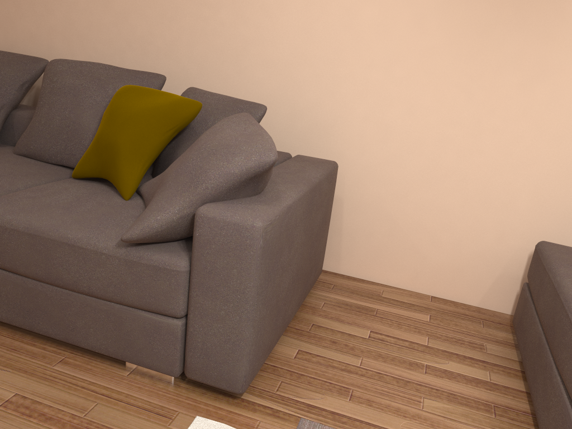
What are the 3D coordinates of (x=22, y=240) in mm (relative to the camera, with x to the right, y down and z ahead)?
(-1039, 102, 1954)

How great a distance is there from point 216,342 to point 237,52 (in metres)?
1.87

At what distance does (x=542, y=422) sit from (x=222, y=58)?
2.49 metres

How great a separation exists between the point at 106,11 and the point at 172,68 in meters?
0.58

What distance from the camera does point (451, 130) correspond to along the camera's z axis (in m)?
2.74

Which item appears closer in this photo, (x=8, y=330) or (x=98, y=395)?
(x=98, y=395)

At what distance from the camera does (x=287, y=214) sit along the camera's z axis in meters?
1.90

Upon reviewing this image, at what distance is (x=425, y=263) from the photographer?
298 cm

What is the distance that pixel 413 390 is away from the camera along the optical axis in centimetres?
211

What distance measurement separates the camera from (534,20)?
2.49 metres

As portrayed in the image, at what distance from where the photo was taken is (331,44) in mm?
2815

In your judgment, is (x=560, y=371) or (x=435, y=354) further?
(x=435, y=354)

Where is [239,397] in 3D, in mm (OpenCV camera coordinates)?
(-182, 715, 1936)

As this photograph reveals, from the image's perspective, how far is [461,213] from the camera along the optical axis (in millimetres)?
2843

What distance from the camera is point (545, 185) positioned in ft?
8.76

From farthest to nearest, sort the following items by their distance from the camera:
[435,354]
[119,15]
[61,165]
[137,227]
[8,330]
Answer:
[119,15] > [61,165] > [435,354] > [8,330] > [137,227]

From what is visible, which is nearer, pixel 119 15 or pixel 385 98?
pixel 385 98

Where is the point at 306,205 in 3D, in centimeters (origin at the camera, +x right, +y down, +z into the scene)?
(9, -4, 219)

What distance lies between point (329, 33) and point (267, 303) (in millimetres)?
1675

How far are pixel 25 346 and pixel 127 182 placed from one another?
0.81 meters

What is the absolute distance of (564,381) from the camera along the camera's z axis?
1729 mm

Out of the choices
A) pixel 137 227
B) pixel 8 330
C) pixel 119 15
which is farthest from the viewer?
pixel 119 15

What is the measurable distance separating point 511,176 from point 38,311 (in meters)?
2.43
